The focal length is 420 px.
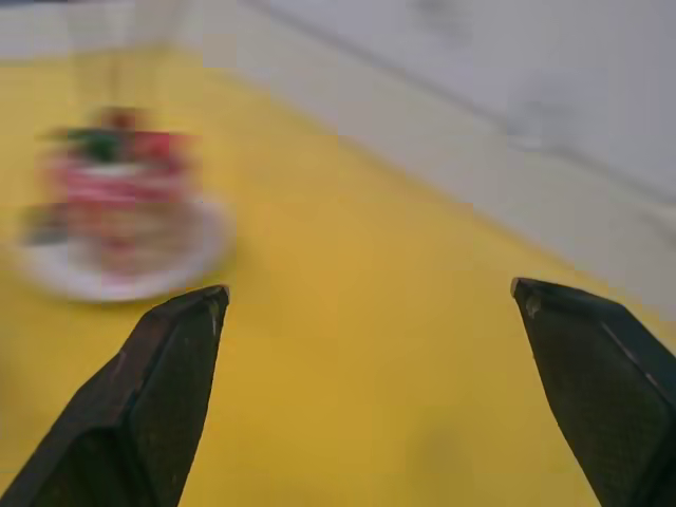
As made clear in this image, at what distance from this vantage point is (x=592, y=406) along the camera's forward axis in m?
0.072

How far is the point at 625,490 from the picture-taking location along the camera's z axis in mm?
64

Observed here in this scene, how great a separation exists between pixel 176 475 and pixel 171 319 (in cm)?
2.6

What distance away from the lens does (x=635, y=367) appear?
0.205 ft

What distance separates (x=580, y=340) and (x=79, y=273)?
24.0 centimetres

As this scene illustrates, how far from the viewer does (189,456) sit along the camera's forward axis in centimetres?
7.5

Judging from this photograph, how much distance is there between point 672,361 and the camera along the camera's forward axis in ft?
0.205

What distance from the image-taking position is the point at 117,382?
0.200 ft

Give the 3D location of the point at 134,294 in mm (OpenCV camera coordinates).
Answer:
(-110, 22, 222)

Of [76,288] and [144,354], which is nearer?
[144,354]

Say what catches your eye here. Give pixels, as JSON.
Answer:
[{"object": "cake", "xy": [121, 206]}]

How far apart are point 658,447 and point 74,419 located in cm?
8.3

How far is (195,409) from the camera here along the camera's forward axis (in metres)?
0.079

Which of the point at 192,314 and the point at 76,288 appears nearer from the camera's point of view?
the point at 192,314

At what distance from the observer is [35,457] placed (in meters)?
0.054

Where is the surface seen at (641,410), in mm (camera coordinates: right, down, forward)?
(46, 24, 61)

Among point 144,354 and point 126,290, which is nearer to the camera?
point 144,354
